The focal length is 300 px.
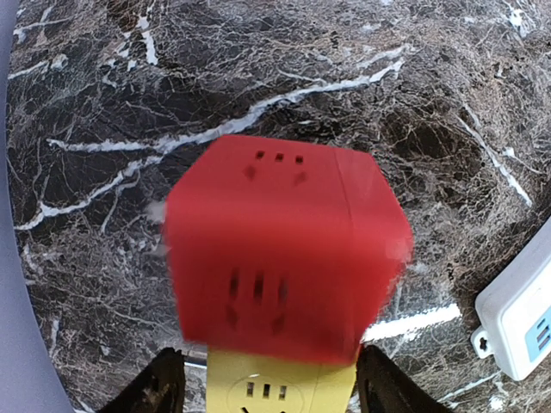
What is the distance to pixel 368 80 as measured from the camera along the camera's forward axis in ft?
0.479

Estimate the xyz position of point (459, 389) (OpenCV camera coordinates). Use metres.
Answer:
(0.142, 0.135, 0.158)

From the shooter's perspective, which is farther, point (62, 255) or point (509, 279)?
point (62, 255)

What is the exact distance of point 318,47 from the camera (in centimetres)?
14.6

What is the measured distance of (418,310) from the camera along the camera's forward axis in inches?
6.09

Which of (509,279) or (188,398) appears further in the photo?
(188,398)

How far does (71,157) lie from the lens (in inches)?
6.14

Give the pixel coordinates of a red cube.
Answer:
(284, 249)

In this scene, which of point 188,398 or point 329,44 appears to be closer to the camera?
point 329,44

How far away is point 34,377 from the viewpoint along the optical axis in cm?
16.7

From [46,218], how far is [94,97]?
8.6 cm

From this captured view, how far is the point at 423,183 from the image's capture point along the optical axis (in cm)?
14.9

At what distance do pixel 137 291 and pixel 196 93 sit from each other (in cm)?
11.9

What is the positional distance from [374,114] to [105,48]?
16.9 cm

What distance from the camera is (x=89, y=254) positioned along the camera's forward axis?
16.0cm

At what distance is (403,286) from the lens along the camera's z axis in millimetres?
154

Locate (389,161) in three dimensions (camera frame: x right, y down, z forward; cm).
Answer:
(6.5, -2.5, 14.9)

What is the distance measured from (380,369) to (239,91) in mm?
141
